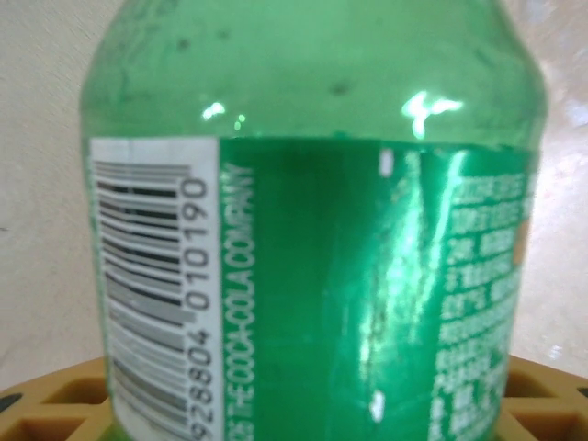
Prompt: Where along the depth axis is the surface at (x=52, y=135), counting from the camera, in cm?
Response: 11.2 centimeters

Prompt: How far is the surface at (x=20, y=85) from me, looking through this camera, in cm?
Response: 10.9 centimeters

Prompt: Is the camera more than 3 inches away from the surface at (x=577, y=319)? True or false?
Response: true

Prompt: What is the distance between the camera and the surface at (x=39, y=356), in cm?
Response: 12.1 centimeters

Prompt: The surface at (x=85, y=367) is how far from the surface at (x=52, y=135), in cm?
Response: 7.7 centimeters

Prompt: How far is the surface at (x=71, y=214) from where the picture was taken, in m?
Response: 0.115 meters

